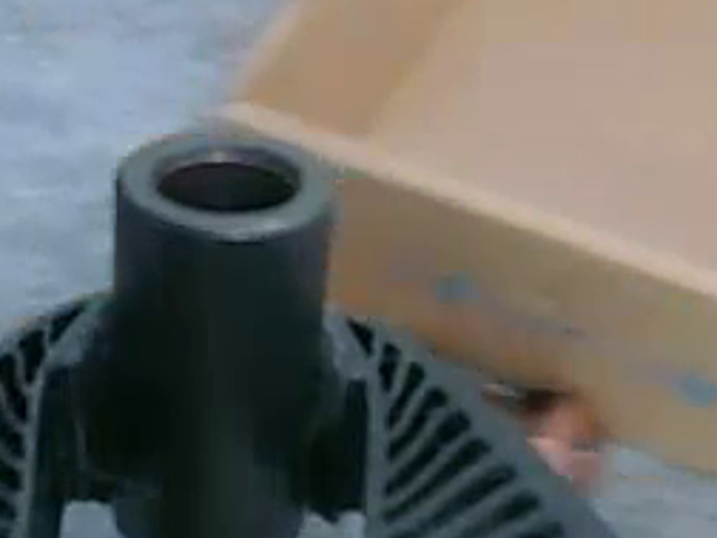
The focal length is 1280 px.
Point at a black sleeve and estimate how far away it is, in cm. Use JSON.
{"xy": [203, 323], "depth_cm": 10.6}
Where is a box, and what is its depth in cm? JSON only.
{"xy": [681, 360], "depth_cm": 20.9}
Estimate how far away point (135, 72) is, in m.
0.32
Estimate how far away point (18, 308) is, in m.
0.27
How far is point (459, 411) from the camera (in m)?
0.11
